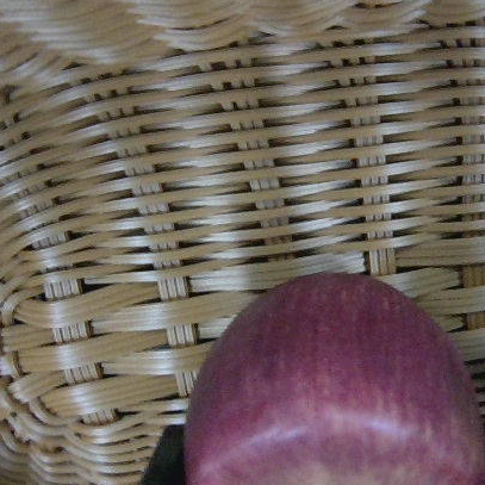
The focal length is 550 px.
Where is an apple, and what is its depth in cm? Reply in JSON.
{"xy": [333, 418], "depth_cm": 11.7}
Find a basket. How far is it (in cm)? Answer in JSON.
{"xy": [148, 141], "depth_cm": 15.7}
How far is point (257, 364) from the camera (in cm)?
12.7
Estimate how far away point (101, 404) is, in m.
0.177
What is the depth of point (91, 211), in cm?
16.2
